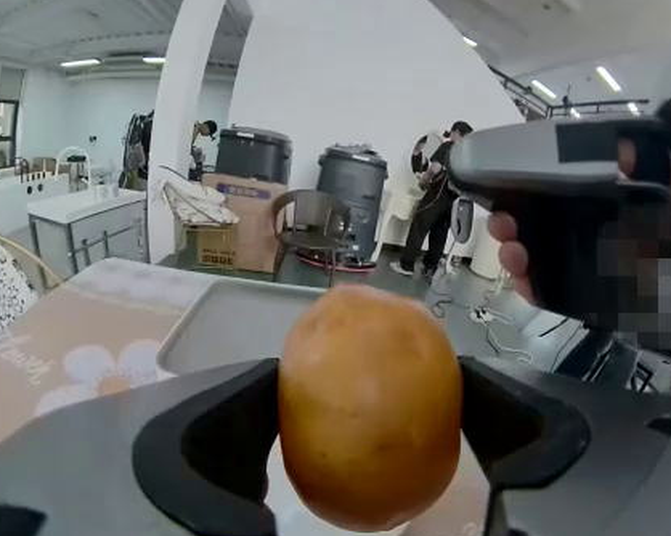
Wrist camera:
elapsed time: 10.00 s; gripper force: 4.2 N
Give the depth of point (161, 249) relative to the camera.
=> 5.8 ft
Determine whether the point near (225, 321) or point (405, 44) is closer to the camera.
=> the point near (225, 321)
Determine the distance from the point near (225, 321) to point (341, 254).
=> 5.8 ft
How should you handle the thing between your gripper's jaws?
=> Grip it gently, without squeezing hard
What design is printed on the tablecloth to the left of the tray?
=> White flowers and lettering
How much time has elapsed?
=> 10.00 s have elapsed.
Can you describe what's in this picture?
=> A gripper holds a rounded orange-brown object above a table with a flowered cloth and a tray, in a white-walled room with dark bins, a chair and people in the background.
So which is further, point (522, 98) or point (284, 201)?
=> point (522, 98)
